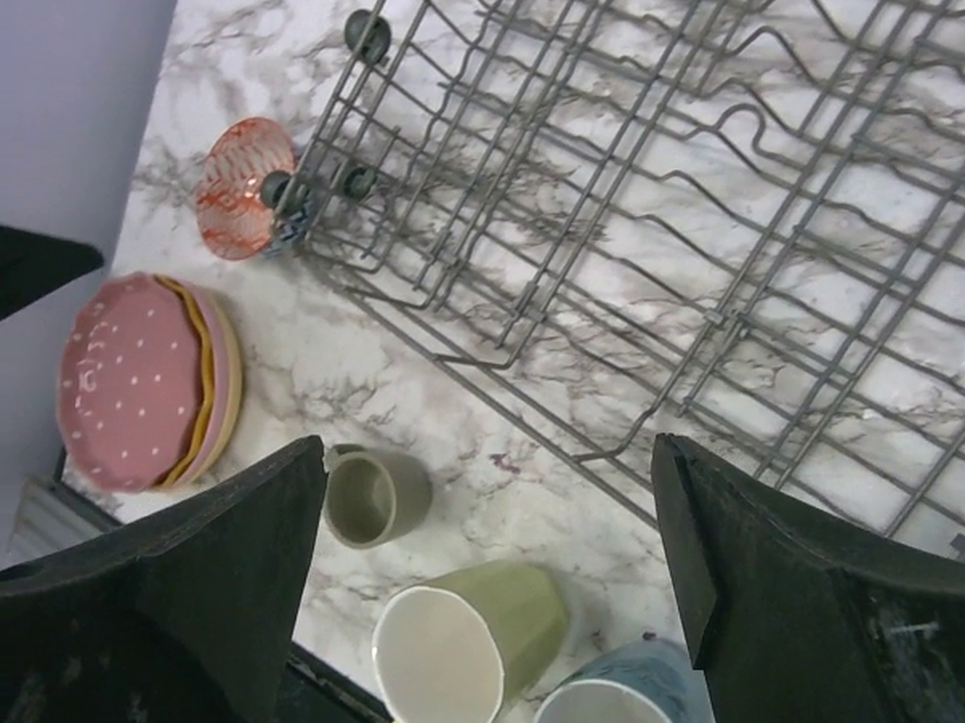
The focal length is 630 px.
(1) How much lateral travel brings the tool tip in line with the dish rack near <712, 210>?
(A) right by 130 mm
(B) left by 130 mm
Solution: (A)
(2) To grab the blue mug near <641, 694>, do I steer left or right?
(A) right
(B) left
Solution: (A)
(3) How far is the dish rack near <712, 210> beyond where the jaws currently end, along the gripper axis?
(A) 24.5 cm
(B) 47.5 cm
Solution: (A)
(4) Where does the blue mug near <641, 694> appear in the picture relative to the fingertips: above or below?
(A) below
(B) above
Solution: (A)
